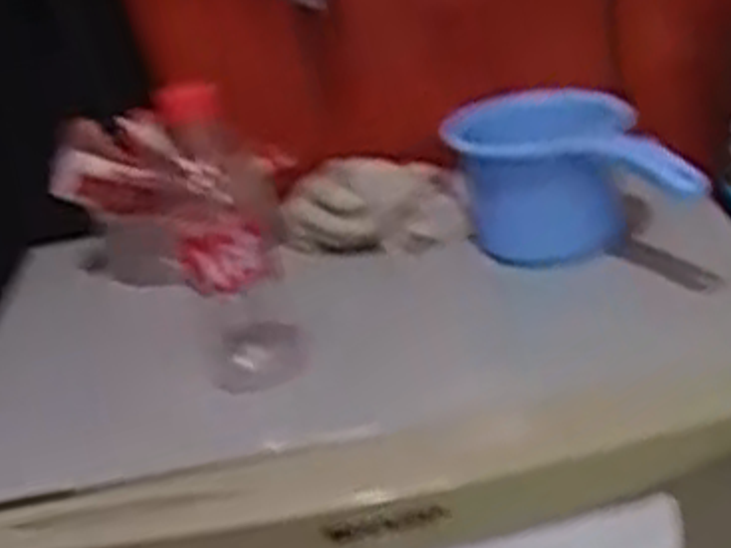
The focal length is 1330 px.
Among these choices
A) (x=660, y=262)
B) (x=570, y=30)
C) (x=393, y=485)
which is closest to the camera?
(x=393, y=485)

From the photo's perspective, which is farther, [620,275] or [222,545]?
[620,275]

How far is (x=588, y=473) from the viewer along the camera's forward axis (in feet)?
2.130

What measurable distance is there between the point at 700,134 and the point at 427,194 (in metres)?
0.382

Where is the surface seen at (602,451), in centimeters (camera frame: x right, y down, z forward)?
(11.7, 8.7, 64.9)

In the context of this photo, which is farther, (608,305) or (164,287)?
(164,287)

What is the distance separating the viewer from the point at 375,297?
3.046 ft

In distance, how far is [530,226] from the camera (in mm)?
922

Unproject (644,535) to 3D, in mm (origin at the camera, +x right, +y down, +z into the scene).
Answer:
(141, 132, 662)

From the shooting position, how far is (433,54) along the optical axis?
44.47 inches

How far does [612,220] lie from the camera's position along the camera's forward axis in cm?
94.0

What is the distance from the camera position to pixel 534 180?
34.62 inches

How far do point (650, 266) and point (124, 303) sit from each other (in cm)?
38.0

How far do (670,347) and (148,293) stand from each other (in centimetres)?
37.4

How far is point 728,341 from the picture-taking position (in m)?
0.808

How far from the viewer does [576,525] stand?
0.655 metres

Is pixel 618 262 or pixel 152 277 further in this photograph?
pixel 152 277

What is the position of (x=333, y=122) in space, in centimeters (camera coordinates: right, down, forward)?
(-2.7, -13.2, 116.6)

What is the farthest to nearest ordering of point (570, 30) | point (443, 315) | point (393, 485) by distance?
point (570, 30)
point (443, 315)
point (393, 485)

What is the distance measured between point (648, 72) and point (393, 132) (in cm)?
24.2

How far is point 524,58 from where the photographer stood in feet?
3.987

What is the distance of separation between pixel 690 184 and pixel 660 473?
0.184m
